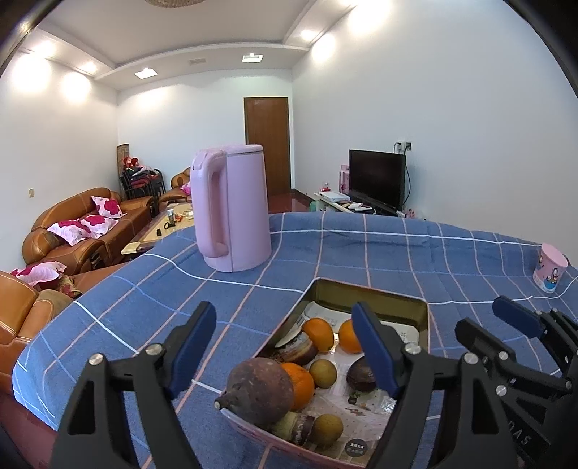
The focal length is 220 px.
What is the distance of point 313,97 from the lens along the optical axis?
284.4cm

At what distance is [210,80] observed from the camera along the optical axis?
3167 mm

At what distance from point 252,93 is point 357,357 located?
4.526 metres

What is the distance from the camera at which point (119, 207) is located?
2294mm

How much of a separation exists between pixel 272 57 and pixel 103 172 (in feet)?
11.601

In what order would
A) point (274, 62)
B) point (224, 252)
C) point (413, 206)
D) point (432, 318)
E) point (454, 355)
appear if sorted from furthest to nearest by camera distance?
1. point (274, 62)
2. point (413, 206)
3. point (224, 252)
4. point (432, 318)
5. point (454, 355)

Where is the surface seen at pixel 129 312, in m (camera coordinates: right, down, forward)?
(-0.219, 0.095, 0.250)

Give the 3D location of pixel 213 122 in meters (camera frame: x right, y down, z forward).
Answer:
(-1.296, -2.319, 3.522)

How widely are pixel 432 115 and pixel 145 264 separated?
5.814ft

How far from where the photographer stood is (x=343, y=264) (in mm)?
391

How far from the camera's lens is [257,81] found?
3397mm

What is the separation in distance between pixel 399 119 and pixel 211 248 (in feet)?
6.112

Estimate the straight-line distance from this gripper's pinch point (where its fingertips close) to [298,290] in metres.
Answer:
0.199

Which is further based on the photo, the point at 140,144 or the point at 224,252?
the point at 140,144

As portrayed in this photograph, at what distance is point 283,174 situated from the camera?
4.307 metres

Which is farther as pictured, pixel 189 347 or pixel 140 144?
pixel 140 144

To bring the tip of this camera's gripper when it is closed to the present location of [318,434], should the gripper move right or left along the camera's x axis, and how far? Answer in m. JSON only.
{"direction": "right", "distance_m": 0.027}

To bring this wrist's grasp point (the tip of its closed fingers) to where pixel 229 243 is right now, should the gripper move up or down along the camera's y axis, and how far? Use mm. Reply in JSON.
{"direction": "up", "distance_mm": 40}

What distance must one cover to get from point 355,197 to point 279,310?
78.74 inches

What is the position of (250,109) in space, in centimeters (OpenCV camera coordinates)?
(-62.0, -262.8, 359.8)

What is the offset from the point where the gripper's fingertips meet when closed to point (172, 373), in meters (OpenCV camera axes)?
(-0.038, 0.009, -0.070)

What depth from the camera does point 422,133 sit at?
48.55 inches

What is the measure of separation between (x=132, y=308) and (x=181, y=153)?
414.5 cm

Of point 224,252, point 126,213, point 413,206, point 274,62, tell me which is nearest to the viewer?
point 224,252

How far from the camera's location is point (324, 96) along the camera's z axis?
2496 millimetres

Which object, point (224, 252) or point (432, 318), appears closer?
point (432, 318)

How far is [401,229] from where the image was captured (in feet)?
1.349
